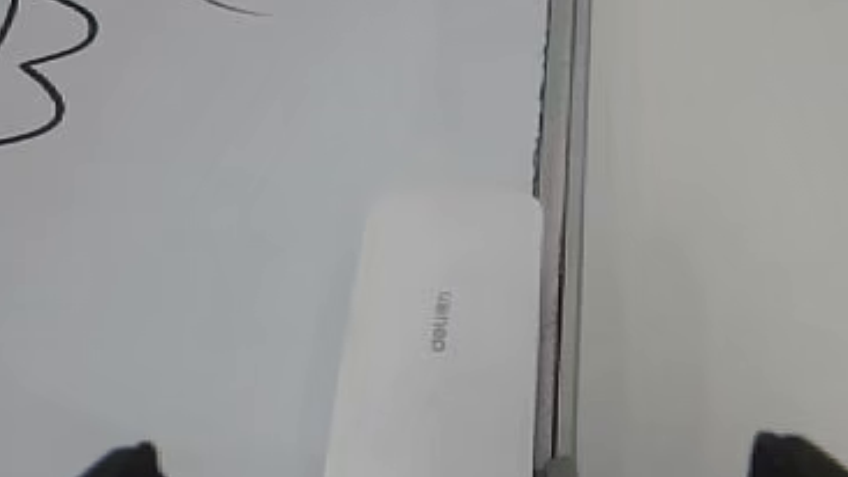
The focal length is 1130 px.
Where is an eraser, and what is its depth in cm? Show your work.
Pixel: (439, 362)
Opposite edges: (341, 360), (537, 371)
Size in the image = sqrt((537 - 341)^2 + (371 - 360)^2) = 196 px
True size: about 6.3 cm
Distance = focal length * true size / size in the image = 1130 * 6.3 / 196 = 36.3 cm
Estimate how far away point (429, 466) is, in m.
0.331
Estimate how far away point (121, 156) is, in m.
0.435
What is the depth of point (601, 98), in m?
0.456
